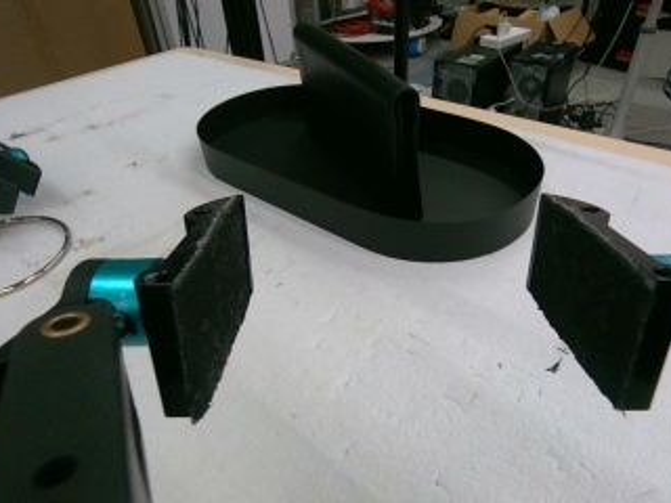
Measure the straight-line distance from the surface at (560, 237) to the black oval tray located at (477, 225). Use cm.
approx. 16.6 cm

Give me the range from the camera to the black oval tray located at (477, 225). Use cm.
approx. 26.0 cm

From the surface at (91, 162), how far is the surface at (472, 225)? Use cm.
approx. 34.5 cm

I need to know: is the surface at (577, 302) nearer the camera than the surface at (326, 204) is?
yes

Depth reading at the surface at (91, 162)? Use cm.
approx. 41.9 cm

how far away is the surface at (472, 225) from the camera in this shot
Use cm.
approx. 26.0 cm

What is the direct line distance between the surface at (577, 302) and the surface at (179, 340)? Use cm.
approx. 7.7 cm

